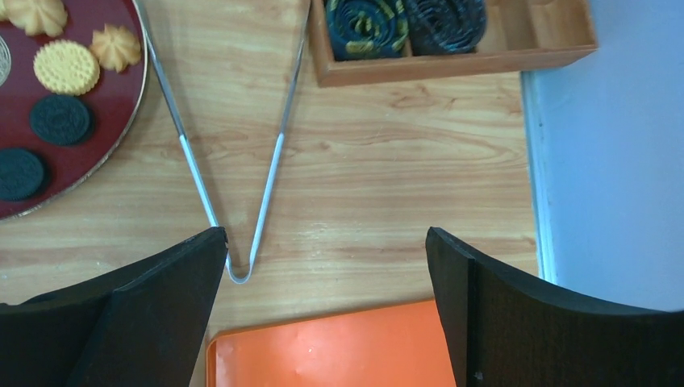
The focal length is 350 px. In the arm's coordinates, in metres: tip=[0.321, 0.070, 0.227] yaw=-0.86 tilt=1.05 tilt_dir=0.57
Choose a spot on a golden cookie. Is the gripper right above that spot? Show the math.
Golden cookie: pixel (64, 64)
Where the gripper would land: (285, 245)
Offset right in the image: about -0.202 m
Offset up in the image: about 0.158 m
Image right, in the arm's axes = (cos(yaw), sin(yaw)) = (cos(-0.86), sin(-0.86)) = (0.652, -0.758)
Image up, in the arm's axes = (-sin(yaw), cos(yaw)) = (0.758, 0.652)
Move = offset right * image right + offset up * image up = -0.202 * (0.652, -0.758) + 0.158 * (0.758, 0.652) = (-0.012, 0.256) m
New position = tip + move = (0.321, 0.070) + (-0.012, 0.256) = (0.309, 0.326) m
Distance to move = sqrt((-0.012)^2 + 0.256^2) = 0.256 m
Lined up (within 0.02 m)? 0.256 >= 0.02, so no
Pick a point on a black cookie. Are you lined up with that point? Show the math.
Black cookie: pixel (60, 117)
Where the gripper would land: (285, 245)
Offset right in the image: about -0.200 m
Offset up in the image: about 0.108 m
Image right, in the arm's axes = (cos(yaw), sin(yaw)) = (cos(-0.86), sin(-0.86)) = (0.652, -0.758)
Image up, in the arm's axes = (-sin(yaw), cos(yaw)) = (0.758, 0.652)
Move = offset right * image right + offset up * image up = -0.200 * (0.652, -0.758) + 0.108 * (0.758, 0.652) = (-0.049, 0.222) m
New position = tip + move = (0.321, 0.070) + (-0.049, 0.222) = (0.272, 0.292) m
Distance to move = sqrt((-0.049)^2 + 0.222^2) = 0.227 m
Lined up (within 0.02 m)? 0.227 >= 0.02, so no
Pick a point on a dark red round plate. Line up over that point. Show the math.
Dark red round plate: pixel (112, 100)
Where the gripper would land: (285, 245)
Offset right in the image: about -0.164 m
Offset up in the image: about 0.132 m
Image right, in the arm's axes = (cos(yaw), sin(yaw)) = (cos(-0.86), sin(-0.86)) = (0.652, -0.758)
Image up, in the arm's axes = (-sin(yaw), cos(yaw)) = (0.758, 0.652)
Move = offset right * image right + offset up * image up = -0.164 * (0.652, -0.758) + 0.132 * (0.758, 0.652) = (-0.007, 0.210) m
New position = tip + move = (0.321, 0.070) + (-0.007, 0.210) = (0.314, 0.280) m
Distance to move = sqrt((-0.007)^2 + 0.210^2) = 0.210 m
Lined up before the move (within 0.02 m)? 0.210 >= 0.02, so no
